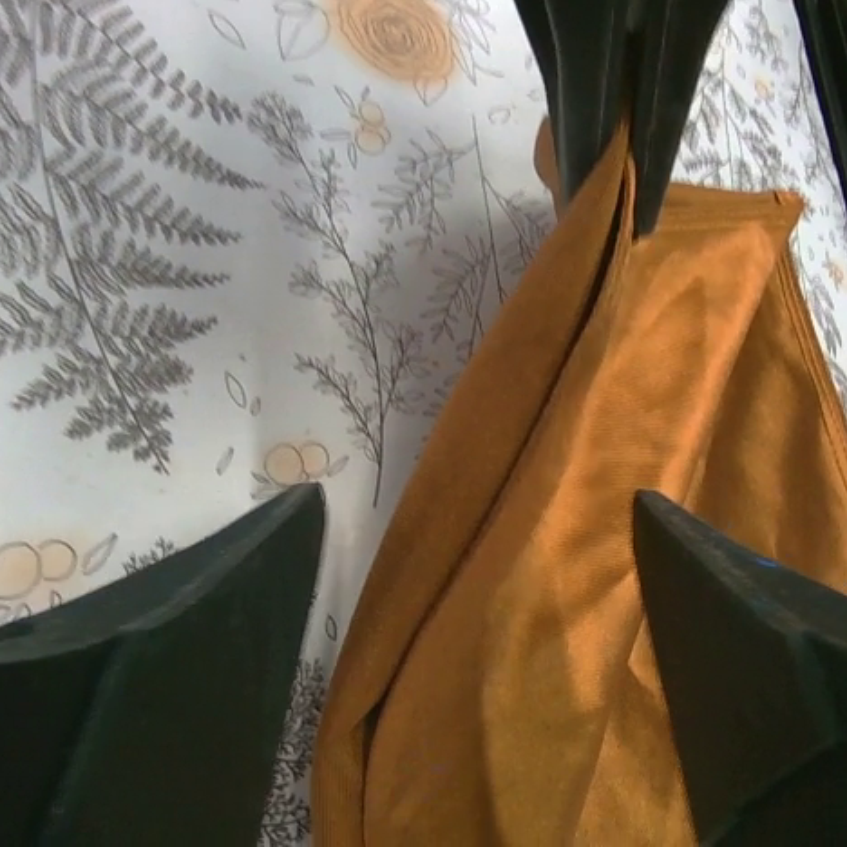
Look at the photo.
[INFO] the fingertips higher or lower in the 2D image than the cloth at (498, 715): higher
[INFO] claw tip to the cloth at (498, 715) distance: 0.056 metres
